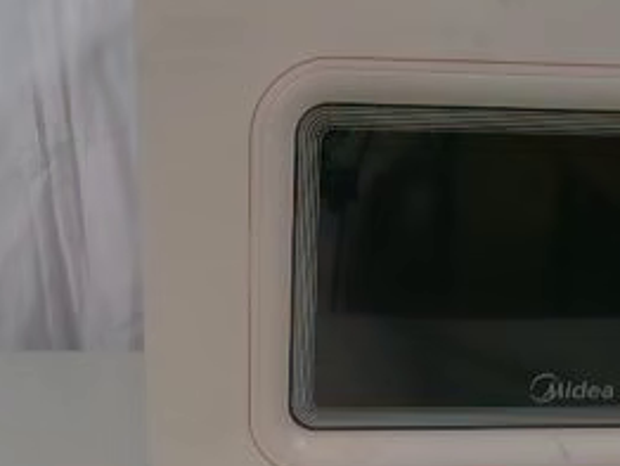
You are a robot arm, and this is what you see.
depth from camera for the surface at (554, 150)
In cm, please.

33.8

How far would I have to move to get from the door near (602, 280) to the surface at (60, 422) in a straight line? In cm, please.

32.3

How far would I have to move to get from the surface at (294, 91) to the surface at (545, 72) in a straight line? In cm, please.

8.5

What is the depth separation between the surface at (396, 62) and the surface at (545, 429), the farther of the two? In cm, please.

5.4

Could you check which is nearer to the camera, the surface at (60, 422) or the door near (602, 280)?

door near (602, 280)

how far away is the surface at (545, 72) from the camera in this shot
In cm, please.

32.4

So how far away from us is the surface at (294, 91) in this picture? In cm, please.

32.1

Between the surface at (545, 429) and the surface at (396, 62), how far is it? In cm, please.

16.1

